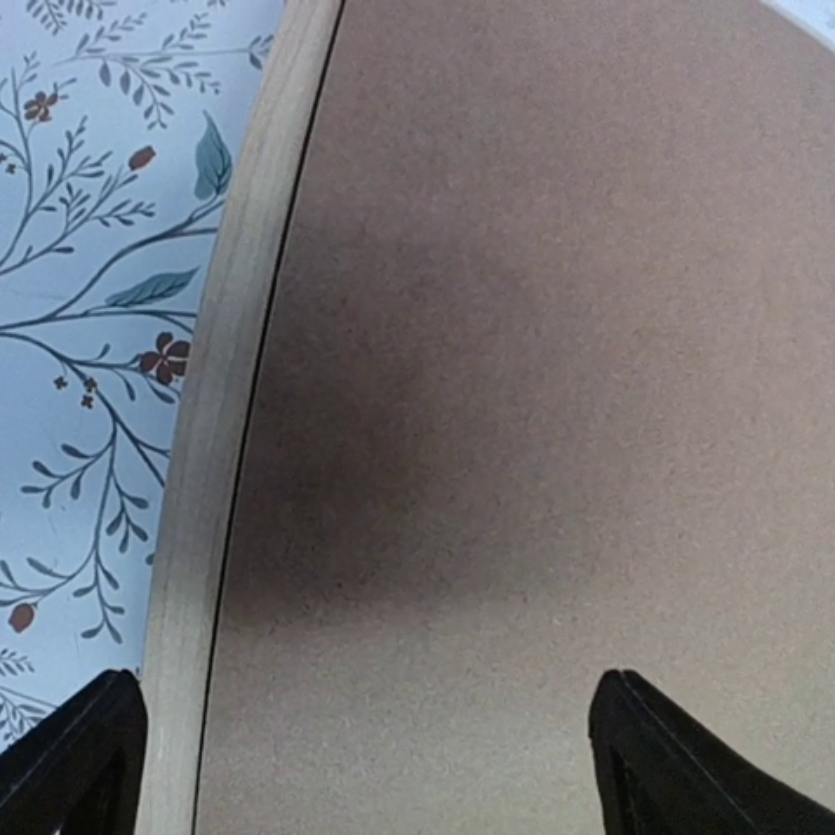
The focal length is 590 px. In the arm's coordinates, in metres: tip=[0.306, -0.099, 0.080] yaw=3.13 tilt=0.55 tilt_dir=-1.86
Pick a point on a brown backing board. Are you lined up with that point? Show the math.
Brown backing board: pixel (562, 400)
Where the gripper would land: (328, 611)
Offset right in the picture ≈ 0.071 m
Offset up in the picture ≈ 0.061 m
Picture right, in the arm's axes = (cos(yaw), sin(yaw)) = (cos(3.13), sin(3.13)) = (-1.000, 0.012)
Picture up, in the arm's axes = (-sin(yaw), cos(yaw)) = (-0.012, -1.000)
Move = offset right * picture right + offset up * picture up = 0.071 * (-1.000, 0.012) + 0.061 * (-0.012, -1.000) = (-0.072, -0.060) m
Target = tip + move = (0.306, -0.099) + (-0.072, -0.060) = (0.234, -0.159) m
Distance to move = sqrt((-0.072)^2 + (-0.060)^2) = 0.094 m
Lined up (within 0.02 m)? 0.094 >= 0.02, so no
